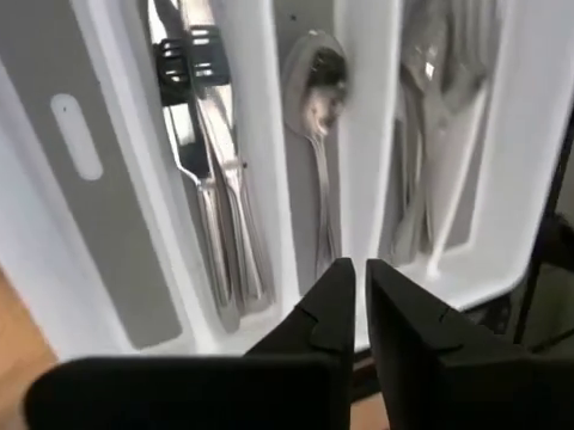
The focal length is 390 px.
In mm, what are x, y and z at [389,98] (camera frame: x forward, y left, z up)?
(192, -52, 59)

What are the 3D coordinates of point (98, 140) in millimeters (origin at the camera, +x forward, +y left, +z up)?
(195, 90, 36)

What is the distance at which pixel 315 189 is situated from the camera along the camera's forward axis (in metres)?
0.247

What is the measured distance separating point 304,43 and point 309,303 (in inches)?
6.48

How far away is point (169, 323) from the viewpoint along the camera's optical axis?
25.9 centimetres

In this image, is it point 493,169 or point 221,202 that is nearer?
point 221,202

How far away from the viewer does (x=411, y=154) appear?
24.7cm

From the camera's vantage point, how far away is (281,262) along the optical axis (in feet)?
0.867

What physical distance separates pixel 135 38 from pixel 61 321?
5.35 inches

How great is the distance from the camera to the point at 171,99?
196 millimetres

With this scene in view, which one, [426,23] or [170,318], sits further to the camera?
[170,318]

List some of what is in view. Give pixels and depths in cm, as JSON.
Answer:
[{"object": "spoon", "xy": [316, 83], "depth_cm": 20.0}]

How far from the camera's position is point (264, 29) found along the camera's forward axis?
164 mm

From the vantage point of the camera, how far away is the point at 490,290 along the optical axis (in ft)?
0.942

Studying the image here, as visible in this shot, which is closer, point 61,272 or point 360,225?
point 61,272

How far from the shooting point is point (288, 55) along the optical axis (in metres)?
0.204

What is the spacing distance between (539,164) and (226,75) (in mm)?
208

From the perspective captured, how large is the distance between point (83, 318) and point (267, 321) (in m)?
0.115
